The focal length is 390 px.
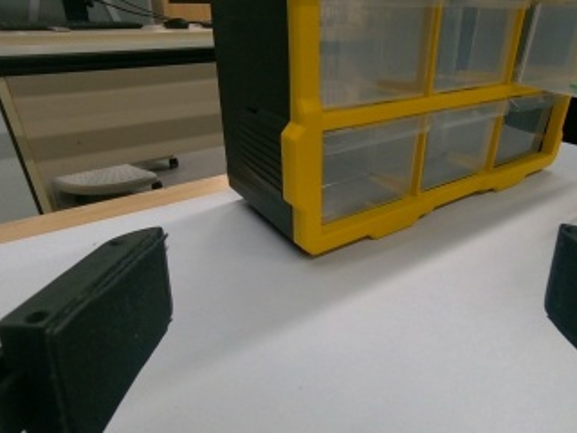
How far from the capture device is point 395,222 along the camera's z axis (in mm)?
356

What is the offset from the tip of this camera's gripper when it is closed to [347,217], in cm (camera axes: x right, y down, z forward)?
(3.3, -0.6, 22.3)

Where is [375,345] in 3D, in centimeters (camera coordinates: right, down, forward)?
(5.5, 8.1, 24.2)

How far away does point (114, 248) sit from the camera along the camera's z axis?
0.271 ft

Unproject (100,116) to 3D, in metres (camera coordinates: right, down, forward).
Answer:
(-0.566, -0.302, 1.212)

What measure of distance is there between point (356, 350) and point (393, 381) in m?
0.029

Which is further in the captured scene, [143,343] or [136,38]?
[136,38]

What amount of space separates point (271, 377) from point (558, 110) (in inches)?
18.26

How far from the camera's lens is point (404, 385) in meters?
0.215

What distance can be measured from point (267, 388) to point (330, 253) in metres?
0.141

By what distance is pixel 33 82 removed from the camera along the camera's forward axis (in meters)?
1.100

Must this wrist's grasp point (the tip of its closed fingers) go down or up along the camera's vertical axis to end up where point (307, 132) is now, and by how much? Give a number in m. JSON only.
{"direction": "up", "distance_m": 0.064}

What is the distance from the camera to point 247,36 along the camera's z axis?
0.292 metres

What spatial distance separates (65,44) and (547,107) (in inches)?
44.77

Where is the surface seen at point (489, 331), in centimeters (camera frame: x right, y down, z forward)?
(13.3, 7.6, 24.8)

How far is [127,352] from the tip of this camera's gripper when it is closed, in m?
0.063

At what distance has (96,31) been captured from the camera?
43.83 inches

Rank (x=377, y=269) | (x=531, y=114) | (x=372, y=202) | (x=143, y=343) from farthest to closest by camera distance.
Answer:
(x=531, y=114) > (x=372, y=202) > (x=377, y=269) > (x=143, y=343)

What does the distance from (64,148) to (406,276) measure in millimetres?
1201

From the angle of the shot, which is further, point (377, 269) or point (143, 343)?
point (377, 269)

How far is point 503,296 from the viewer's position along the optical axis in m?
0.277

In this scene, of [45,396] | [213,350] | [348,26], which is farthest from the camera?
[348,26]

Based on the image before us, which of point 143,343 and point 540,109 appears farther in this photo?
point 540,109

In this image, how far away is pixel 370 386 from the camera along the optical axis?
0.706 ft

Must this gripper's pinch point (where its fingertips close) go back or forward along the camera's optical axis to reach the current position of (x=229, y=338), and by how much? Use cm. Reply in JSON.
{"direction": "forward", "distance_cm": 13.9}

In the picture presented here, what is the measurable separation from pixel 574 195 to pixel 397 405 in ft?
1.205

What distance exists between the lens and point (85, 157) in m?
1.238
